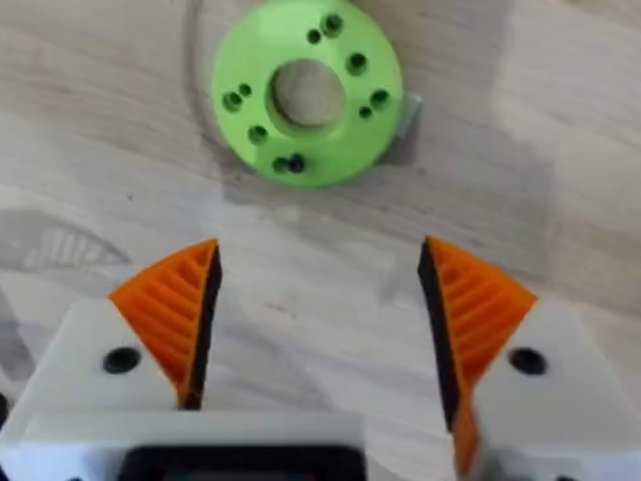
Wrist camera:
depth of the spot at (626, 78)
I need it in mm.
230 millimetres
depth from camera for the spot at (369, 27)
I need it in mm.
208 millimetres
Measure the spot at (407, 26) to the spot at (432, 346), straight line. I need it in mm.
199 millimetres
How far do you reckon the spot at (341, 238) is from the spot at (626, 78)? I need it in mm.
161 millimetres
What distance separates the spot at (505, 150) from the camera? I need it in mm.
252 millimetres
